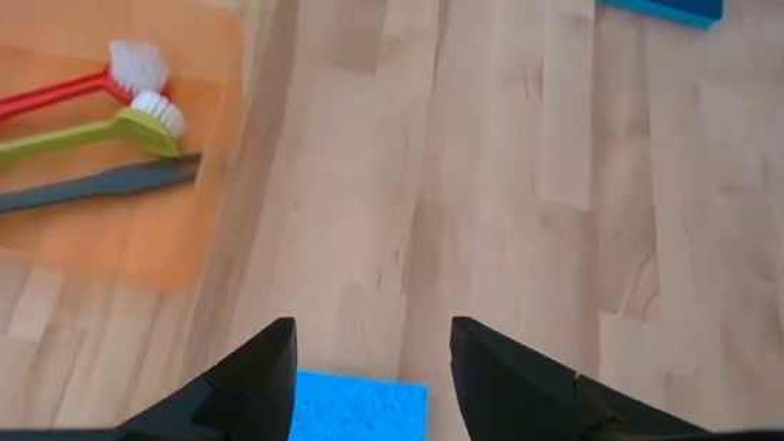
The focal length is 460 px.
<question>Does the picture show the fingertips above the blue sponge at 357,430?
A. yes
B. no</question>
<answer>A</answer>
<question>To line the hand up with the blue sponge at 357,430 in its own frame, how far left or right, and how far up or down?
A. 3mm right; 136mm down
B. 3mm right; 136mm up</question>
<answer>A</answer>
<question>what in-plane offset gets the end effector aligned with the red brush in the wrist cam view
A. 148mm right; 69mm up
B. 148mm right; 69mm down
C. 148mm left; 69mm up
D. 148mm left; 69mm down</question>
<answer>C</answer>
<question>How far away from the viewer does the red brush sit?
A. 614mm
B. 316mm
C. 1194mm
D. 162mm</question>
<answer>B</answer>
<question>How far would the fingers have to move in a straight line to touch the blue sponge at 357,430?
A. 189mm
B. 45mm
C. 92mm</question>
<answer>A</answer>
